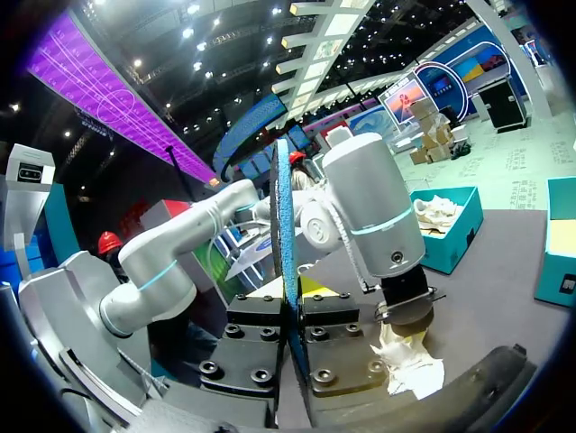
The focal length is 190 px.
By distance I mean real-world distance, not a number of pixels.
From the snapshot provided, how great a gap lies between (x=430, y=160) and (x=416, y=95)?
3626mm

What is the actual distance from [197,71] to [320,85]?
5607 mm

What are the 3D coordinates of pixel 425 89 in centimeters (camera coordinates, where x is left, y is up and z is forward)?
(-469.5, 427.9, 417.4)

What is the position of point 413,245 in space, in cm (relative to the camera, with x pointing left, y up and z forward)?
(-15.8, -3.9, 20.3)

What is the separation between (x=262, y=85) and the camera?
6.721 metres

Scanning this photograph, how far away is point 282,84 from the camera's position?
22.521 ft

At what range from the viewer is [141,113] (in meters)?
4.160

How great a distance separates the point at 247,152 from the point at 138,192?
4992mm

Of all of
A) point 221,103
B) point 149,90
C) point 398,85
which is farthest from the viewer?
point 221,103

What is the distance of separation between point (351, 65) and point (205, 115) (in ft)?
23.245

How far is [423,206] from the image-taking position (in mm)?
662

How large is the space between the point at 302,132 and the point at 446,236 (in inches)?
334.18

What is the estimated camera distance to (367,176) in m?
0.203

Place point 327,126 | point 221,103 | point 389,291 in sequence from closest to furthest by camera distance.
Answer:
1. point 389,291
2. point 221,103
3. point 327,126

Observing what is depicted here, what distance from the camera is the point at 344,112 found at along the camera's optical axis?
770.9 cm

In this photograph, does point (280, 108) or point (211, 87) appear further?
point (280, 108)

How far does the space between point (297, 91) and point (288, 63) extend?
1.744 metres

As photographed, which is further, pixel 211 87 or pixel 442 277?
pixel 211 87

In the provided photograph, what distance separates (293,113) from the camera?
26.438ft

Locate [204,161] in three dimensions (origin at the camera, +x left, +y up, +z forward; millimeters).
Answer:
(3929, 2547, 8057)

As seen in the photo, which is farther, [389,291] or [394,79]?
[394,79]

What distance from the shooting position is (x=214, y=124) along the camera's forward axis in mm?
7553

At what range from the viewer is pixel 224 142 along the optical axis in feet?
25.297
